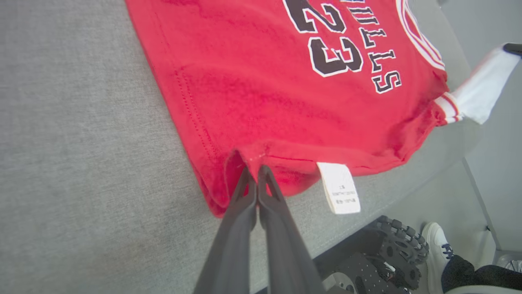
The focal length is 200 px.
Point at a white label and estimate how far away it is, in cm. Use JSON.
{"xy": [338, 188], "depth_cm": 11.5}
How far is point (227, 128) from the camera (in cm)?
14.7
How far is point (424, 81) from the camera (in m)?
0.280
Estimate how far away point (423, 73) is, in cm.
28.3
